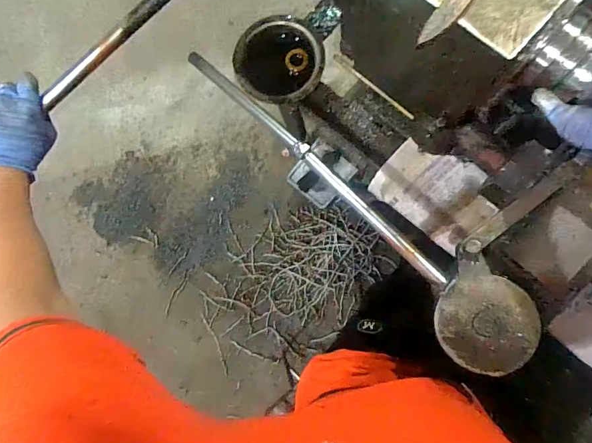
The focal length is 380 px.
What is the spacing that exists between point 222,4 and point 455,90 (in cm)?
128.6

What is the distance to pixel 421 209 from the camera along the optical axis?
1.934 ft

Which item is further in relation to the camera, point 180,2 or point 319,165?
point 180,2

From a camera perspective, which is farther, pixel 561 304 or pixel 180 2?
pixel 180 2

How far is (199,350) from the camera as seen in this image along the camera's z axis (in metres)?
1.318

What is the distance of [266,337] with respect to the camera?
1302mm

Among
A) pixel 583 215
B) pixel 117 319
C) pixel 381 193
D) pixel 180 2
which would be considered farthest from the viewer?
pixel 180 2

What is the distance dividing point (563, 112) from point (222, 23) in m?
1.475

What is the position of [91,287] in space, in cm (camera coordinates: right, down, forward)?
(-76.1, 24.4, 141.9)

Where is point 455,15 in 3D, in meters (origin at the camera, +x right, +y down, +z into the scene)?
(0.122, -0.157, 0.290)

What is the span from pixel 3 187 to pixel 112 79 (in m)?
1.258

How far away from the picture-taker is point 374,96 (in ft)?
1.926

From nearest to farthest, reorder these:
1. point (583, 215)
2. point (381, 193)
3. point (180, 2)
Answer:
1. point (583, 215)
2. point (381, 193)
3. point (180, 2)

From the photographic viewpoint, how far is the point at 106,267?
1.440 metres

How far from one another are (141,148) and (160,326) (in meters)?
0.660

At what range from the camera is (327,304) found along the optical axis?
4.177 ft

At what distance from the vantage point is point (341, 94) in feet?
1.977

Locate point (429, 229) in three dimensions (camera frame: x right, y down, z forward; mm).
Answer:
(209, 12, 597)

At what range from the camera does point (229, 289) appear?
1331 mm

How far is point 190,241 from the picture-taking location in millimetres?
1384

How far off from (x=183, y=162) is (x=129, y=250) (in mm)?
385

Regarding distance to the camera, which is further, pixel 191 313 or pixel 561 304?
pixel 191 313

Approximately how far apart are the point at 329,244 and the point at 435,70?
0.823 meters
